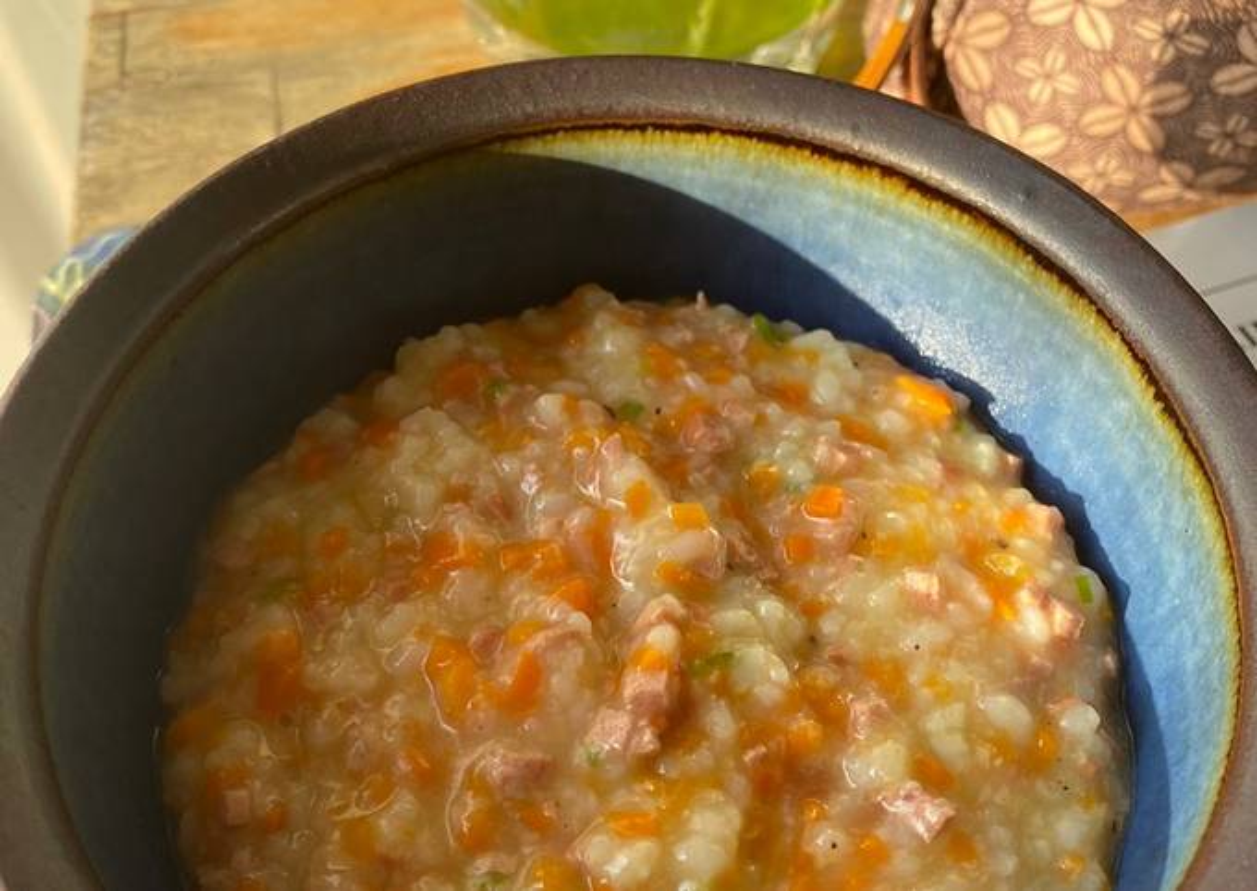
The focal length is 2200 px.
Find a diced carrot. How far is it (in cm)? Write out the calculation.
Position in the image: (278, 671)
Edges: (274, 718), (281, 629)
Size in the image = sqrt((281 - 274)**2 + (718 - 629)**2) = 89 px
Actual size ~ 1.1 cm
Distance from the camera = focal length * actual size / size in the image = 2200 * 1.1 / 89 = 27.2 cm
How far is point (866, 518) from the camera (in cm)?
28.5
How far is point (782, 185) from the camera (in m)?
0.298
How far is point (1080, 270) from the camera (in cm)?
27.8
